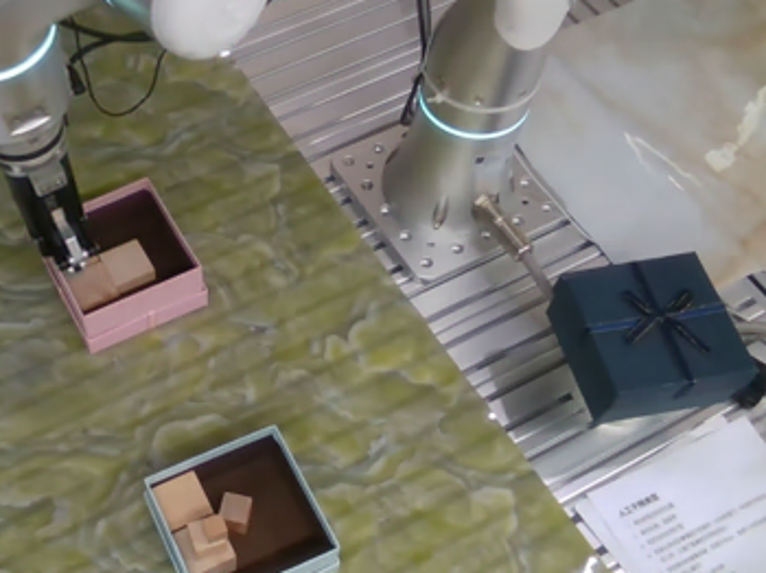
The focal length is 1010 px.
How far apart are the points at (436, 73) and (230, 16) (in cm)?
46.9
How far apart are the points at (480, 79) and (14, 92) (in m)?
0.52
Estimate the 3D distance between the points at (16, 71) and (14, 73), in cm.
0.2
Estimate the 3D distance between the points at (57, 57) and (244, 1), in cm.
16.8
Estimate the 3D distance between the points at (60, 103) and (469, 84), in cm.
47.5
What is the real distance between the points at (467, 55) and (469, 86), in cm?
3.7
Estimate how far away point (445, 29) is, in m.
1.04
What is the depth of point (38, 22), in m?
0.71
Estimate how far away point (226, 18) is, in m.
0.67
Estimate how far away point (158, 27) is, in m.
0.67
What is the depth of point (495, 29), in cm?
98.7
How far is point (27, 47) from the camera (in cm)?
71.9
